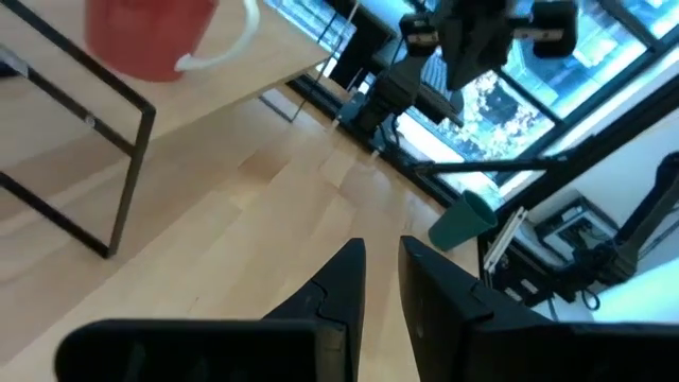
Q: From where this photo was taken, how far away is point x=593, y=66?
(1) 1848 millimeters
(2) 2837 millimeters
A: 2
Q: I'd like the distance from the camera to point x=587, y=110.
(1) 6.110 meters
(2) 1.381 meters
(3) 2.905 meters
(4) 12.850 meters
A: 3
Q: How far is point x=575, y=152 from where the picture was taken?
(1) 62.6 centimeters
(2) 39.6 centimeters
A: 1
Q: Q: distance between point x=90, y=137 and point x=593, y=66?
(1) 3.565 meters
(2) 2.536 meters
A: 1
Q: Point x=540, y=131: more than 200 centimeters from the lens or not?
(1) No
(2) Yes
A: 2
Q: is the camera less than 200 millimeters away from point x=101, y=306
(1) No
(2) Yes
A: 1
